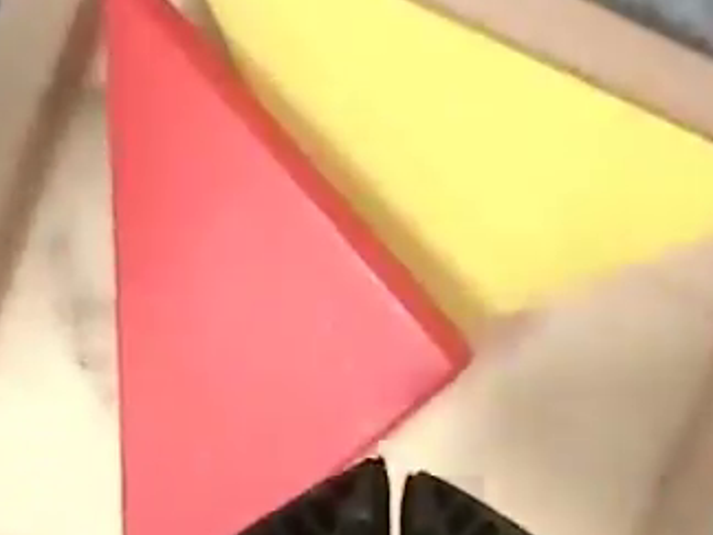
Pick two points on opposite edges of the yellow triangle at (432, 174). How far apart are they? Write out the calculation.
Physical size ≈ 3.1 cm
Edge pixels: (397, 249), (495, 42)
Apparent size = √((495 - 397)² + (249 - 42)²) = 229 px
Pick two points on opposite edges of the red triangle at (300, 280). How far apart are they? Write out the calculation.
Physical size ≈ 4.2 cm
Edge pixels: (115, 287), (410, 277)
Apparent size = √((410 - 115)² + (287 - 277)²) = 295 px
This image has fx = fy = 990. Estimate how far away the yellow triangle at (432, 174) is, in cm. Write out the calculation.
Depth = focal length × physical size / apparent size = 990 × 3.1 / 229 = 13.4 cm
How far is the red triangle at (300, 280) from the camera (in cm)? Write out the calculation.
Depth = focal length × physical size / apparent size = 990 × 4.2 / 295 = 14.1 cm
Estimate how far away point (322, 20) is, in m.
0.135
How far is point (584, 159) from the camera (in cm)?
13.7
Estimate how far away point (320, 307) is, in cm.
13.1
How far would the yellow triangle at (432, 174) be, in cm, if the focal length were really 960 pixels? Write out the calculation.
Depth = focal length × physical size / apparent size = 960 × 3.1 / 229 = 13.0 cm
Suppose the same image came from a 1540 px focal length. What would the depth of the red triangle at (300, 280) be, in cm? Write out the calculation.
Depth = focal length × physical size / apparent size = 1540 × 4.2 / 295 = 21.9 cm
